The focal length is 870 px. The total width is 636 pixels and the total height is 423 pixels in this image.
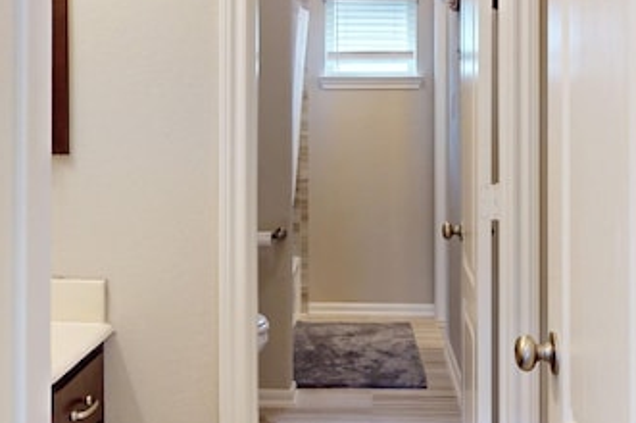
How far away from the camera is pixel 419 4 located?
652 centimetres

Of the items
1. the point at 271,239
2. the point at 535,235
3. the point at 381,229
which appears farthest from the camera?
the point at 381,229

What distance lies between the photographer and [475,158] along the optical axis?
95.2 inches

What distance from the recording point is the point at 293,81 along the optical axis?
4.31 m

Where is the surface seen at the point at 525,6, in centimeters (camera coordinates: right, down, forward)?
(45, -44, 192)

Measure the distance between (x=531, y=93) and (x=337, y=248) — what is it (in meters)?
4.79

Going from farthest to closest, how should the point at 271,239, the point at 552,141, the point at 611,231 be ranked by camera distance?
the point at 271,239 → the point at 552,141 → the point at 611,231

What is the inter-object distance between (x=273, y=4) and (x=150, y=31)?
214cm

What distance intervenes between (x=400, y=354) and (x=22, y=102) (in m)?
4.86

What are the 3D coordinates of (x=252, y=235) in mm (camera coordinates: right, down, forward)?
(-157, 58, 2084)

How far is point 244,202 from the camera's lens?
205 cm

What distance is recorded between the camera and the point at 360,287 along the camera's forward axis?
667 cm

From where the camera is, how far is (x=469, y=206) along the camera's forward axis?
2701mm

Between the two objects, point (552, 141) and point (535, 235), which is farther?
point (535, 235)

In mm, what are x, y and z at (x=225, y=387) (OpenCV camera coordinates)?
(-221, 421, 2066)

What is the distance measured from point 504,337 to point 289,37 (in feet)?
8.17

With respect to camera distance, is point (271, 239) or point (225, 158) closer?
point (225, 158)

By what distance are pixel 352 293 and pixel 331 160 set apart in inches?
40.5

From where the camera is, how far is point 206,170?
2087 mm

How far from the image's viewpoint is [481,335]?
7.27ft

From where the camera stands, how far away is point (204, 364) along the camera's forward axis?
2098 millimetres

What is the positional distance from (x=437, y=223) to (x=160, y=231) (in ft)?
14.6

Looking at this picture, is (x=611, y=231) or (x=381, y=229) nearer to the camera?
(x=611, y=231)
